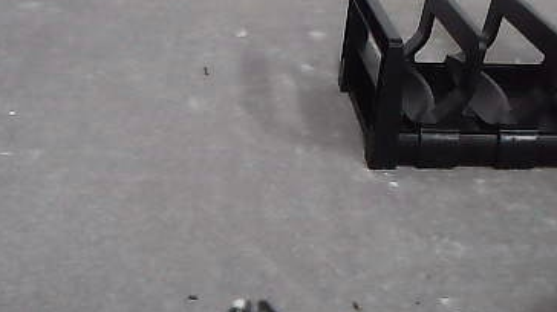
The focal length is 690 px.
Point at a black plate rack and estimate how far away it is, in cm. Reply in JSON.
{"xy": [456, 110], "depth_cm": 40.2}
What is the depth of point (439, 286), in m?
0.319
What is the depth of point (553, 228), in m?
0.363
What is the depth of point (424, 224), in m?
0.360
